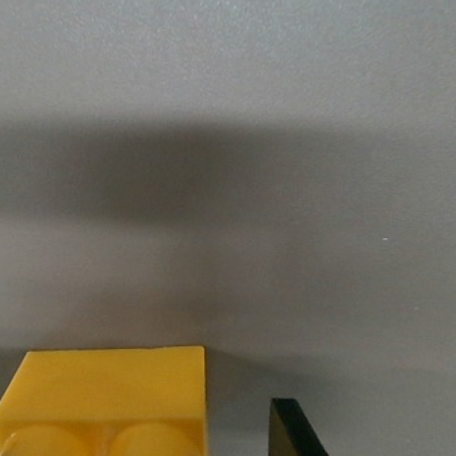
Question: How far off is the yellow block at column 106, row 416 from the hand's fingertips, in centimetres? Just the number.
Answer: 1.8

